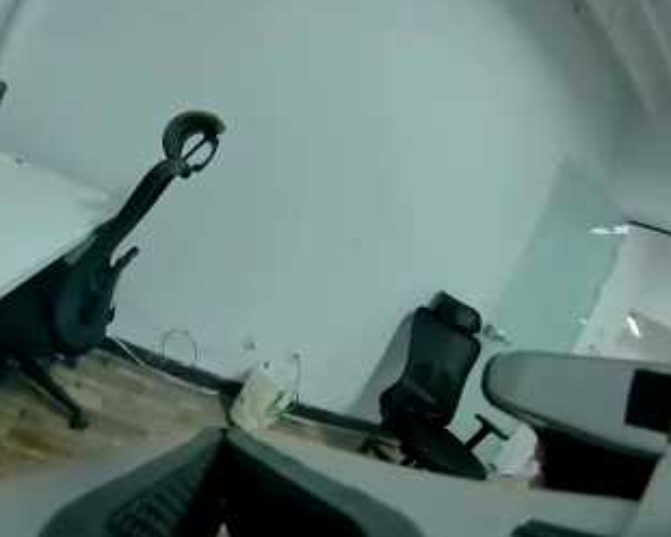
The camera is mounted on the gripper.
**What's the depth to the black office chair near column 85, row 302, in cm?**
72.1

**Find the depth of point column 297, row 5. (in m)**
1.211

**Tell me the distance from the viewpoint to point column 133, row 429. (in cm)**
102.3

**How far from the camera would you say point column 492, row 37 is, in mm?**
1706

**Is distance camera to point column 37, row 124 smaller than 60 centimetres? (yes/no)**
No

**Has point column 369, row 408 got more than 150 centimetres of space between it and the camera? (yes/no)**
Yes

